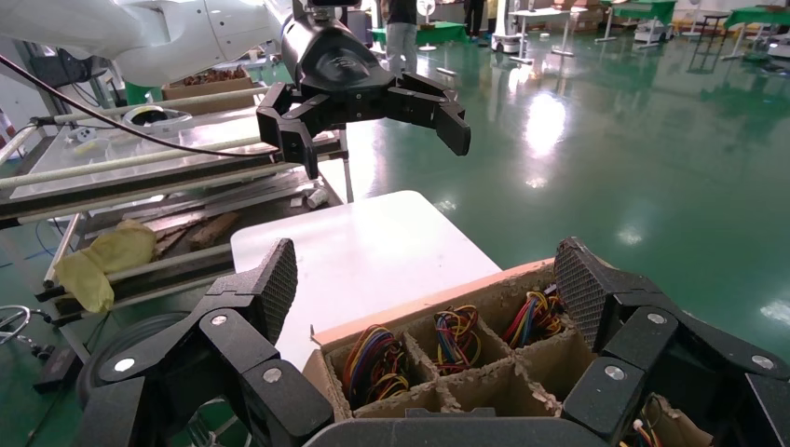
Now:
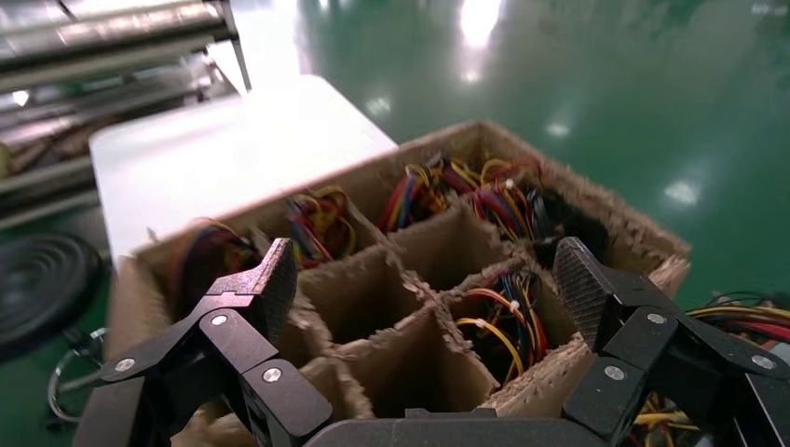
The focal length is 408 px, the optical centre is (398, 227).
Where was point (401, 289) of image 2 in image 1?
[529, 397]
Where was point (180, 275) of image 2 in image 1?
[355, 370]
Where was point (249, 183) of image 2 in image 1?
[359, 284]
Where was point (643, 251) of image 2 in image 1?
hidden
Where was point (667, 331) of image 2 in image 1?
on the gripper
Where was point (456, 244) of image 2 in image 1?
[569, 360]
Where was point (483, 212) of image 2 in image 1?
hidden
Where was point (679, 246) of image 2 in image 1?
out of view
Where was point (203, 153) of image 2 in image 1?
[320, 253]
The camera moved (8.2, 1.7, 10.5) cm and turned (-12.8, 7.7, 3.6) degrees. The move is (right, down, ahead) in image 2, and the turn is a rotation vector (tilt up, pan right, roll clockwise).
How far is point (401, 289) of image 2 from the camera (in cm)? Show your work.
In image 1: (529, 397)
Lens distortion: small
With the camera's turn undone = (529, 397) rotated by (12.8, -7.7, -3.6) degrees = (471, 288)
Disparity in x = 471 - 401 = 70 px
Pixels from centre = 471 - 398 = 73 px
Depth = (focal length * move right - pixels from centre * move ahead) / disparity = (408 * 8.2 - 73 * 10.5) / 70 = (3345.6 - 766.5) / 70 = 2579.1 / 70 = 36.8 cm
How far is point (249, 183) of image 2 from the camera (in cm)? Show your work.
In image 1: (359, 284)
Lens distortion: small
With the camera's turn undone = (359, 284) rotated by (12.8, -7.7, -3.6) degrees = (304, 197)
Disparity in x = 304 - 249 = 55 px
Pixels from centre = 304 - 398 = -94 px
Depth = (focal length * move right - pixels from centre * move ahead) / disparity = (408 * 8.2 - (-94) * 10.5) / 55 = (3345.6 - (-987)) / 55 = 4332.6 / 55 = 78.8 cm
